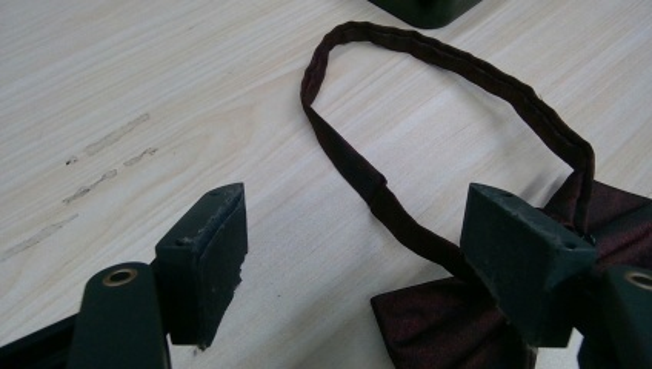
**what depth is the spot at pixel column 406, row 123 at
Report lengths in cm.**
Approx. 18.0 cm.

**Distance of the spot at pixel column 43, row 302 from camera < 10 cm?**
No.

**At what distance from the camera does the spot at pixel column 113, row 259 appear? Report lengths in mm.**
Approx. 154 mm.

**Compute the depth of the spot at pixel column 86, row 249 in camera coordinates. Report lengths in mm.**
Approx. 157 mm.

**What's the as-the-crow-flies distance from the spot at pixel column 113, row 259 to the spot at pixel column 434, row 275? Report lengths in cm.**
Approx. 14.5 cm.

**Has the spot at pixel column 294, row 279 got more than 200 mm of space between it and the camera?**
No.

